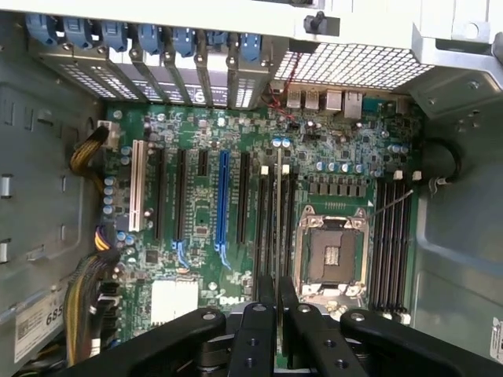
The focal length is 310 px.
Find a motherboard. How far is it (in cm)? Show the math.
Location: (222, 198)
Opposite edges: (104, 222), (374, 211)
Apparent span = sqrt((374 - 104)^2 + (222 - 211)^2) = 270 px
True span ≈ 27.4 cm
Depth = focal length * true span / apparent span = 310 * 27.4 / 270 = 31.5 cm
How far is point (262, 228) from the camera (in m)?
0.312
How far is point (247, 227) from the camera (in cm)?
31.4
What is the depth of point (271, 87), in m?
0.282
